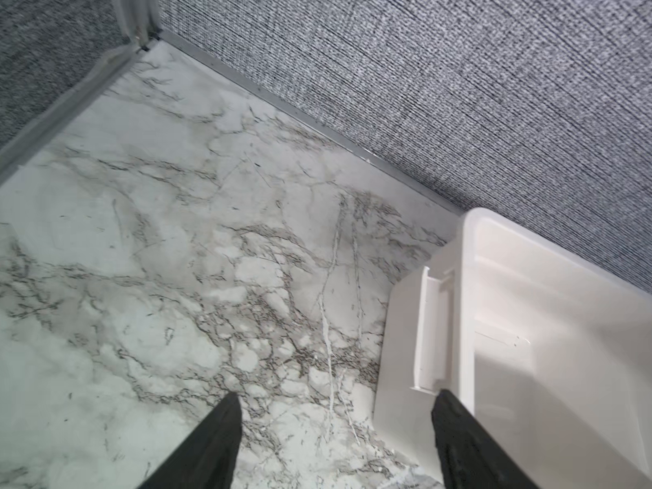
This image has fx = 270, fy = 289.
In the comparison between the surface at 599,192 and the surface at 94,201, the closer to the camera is the surface at 94,201.
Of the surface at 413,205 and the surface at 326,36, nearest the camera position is the surface at 326,36.
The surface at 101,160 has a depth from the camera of 33.0 centimetres.
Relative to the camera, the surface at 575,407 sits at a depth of 36.5 centimetres.
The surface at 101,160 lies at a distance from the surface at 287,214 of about 22.2 centimetres.
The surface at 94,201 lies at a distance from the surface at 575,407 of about 66.1 centimetres.
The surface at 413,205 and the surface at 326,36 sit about 27.3 centimetres from each other.
